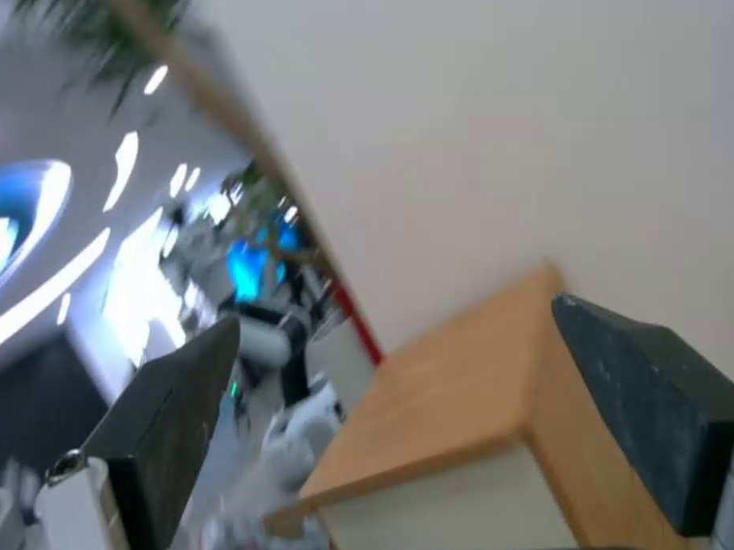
Order the point at (688, 286) and the point at (435, 330) by distance to the camera: which is closest? Answer: the point at (688, 286)
Order the point at (380, 110) and the point at (639, 154) by distance to the camera: which is closest? Answer: the point at (639, 154)
Order the point at (716, 40) and the point at (575, 241) by distance to the camera: which is closest? Answer: the point at (716, 40)
